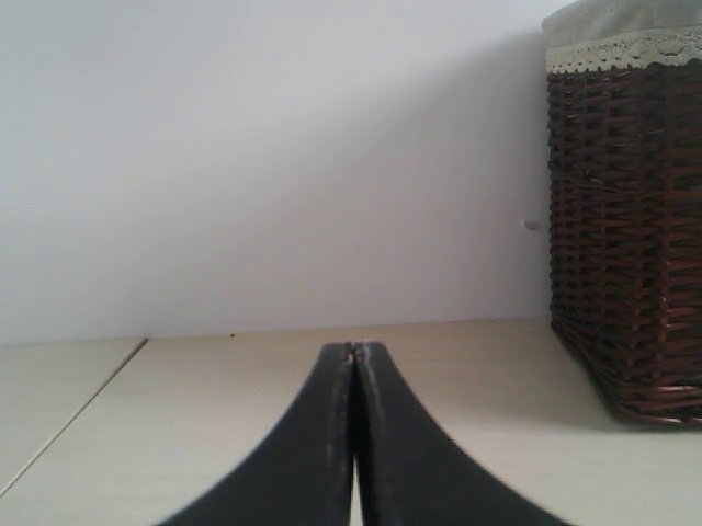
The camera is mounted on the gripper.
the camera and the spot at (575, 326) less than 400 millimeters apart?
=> no
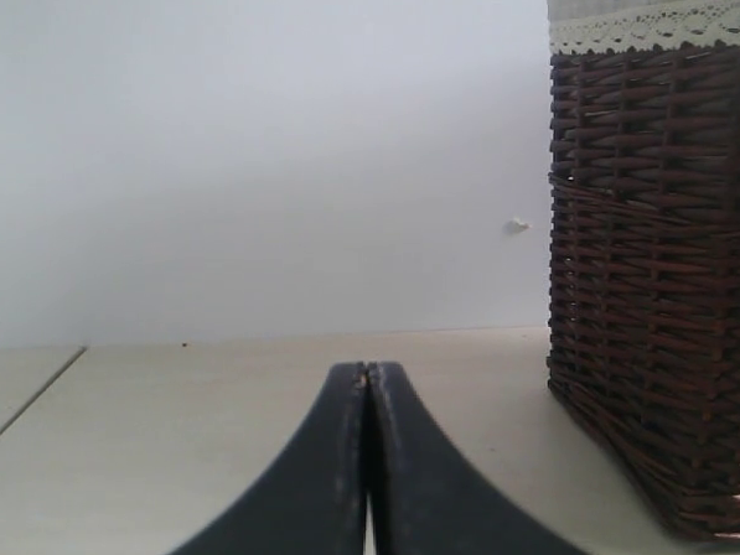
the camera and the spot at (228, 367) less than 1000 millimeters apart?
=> yes
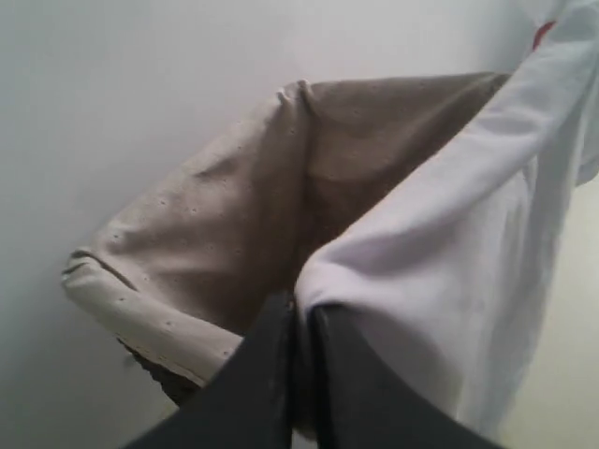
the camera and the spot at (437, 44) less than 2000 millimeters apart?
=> yes
